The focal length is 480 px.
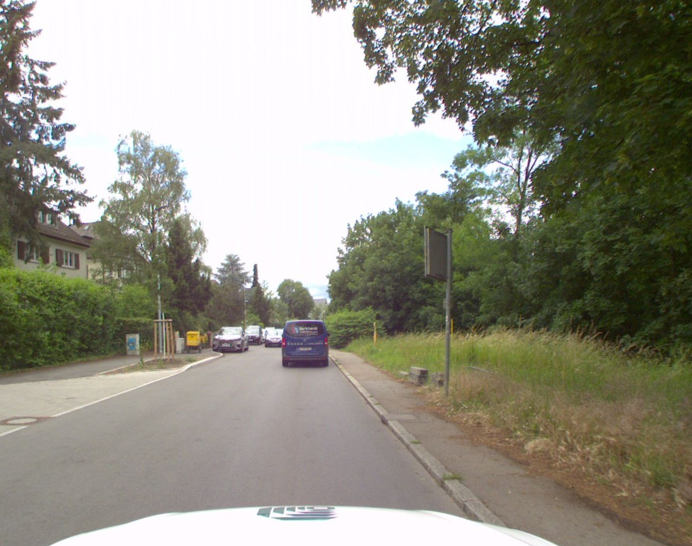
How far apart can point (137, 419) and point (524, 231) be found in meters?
18.2

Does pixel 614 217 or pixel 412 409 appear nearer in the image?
pixel 412 409

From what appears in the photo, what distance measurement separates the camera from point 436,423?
708 cm

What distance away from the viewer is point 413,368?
1237cm

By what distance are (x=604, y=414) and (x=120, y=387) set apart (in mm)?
10913

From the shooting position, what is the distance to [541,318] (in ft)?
69.0

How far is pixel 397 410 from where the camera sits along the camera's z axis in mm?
8218

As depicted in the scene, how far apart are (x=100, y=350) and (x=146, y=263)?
14128 millimetres

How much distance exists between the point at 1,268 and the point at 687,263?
80.7ft

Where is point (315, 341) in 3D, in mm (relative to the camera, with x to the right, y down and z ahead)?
(-1255, 2602, 17921)

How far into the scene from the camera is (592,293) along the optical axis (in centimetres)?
1898

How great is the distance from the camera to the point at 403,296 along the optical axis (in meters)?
34.7

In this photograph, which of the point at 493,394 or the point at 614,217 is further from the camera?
the point at 614,217

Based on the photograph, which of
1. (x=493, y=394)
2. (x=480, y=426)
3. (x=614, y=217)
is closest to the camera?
(x=480, y=426)

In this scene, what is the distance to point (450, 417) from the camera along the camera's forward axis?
7602 mm

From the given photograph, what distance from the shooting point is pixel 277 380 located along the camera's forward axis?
13.7m

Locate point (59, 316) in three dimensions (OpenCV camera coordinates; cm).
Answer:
(-1165, 170, 1799)

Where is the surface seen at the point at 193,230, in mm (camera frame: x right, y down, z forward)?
(-11620, -3146, 35201)

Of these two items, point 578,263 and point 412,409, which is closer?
point 412,409

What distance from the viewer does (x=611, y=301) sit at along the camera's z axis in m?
20.6

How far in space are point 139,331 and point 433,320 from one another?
1756 centimetres

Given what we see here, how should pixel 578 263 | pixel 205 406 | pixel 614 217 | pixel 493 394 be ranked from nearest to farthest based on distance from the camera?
pixel 493 394, pixel 205 406, pixel 614 217, pixel 578 263

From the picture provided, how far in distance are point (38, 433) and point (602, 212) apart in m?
19.8
